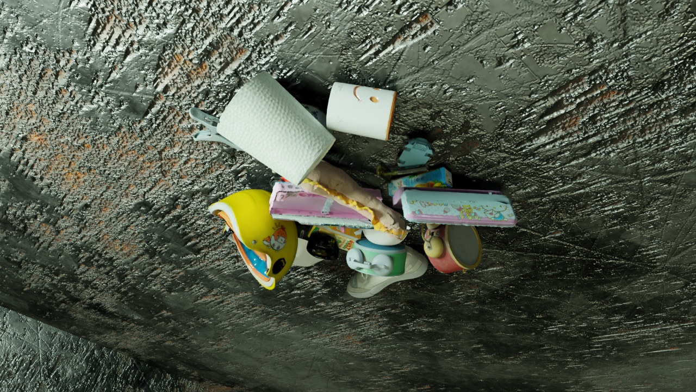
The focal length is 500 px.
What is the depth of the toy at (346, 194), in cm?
94.8
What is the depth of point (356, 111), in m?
0.795
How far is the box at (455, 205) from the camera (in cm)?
94.8
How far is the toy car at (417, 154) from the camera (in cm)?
93.0
